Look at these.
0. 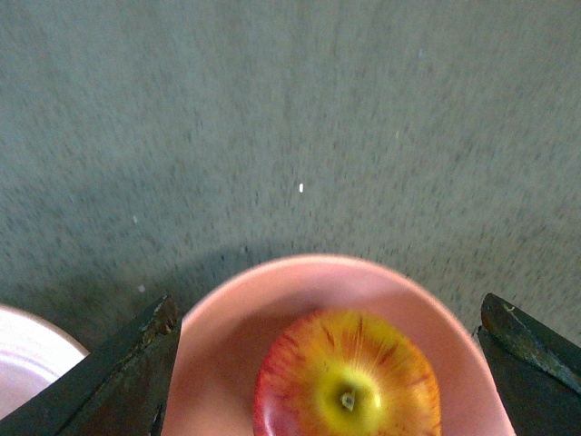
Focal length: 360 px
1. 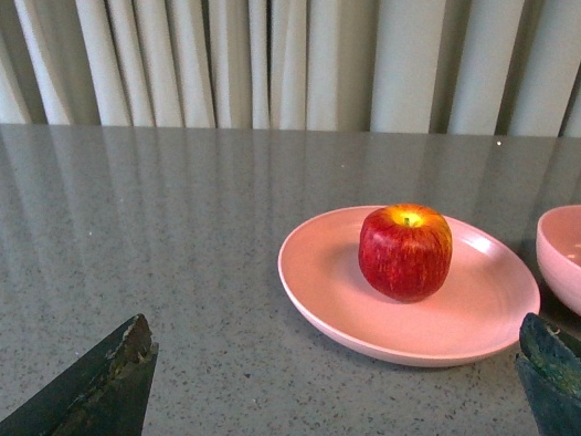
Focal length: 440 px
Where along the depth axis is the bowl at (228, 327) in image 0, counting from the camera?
15 centimetres

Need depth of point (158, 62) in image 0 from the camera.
29 centimetres

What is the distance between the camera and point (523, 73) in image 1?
71 centimetres

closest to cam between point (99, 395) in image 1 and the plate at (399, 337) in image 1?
point (99, 395) in image 1

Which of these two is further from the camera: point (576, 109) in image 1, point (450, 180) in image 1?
point (576, 109) in image 1

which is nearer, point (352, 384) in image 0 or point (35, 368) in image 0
point (352, 384) in image 0

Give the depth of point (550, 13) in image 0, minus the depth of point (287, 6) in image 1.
-25 centimetres

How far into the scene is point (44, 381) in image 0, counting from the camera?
16 centimetres

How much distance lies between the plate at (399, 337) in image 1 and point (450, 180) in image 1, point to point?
32 centimetres

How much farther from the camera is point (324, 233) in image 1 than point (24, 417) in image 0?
34 centimetres

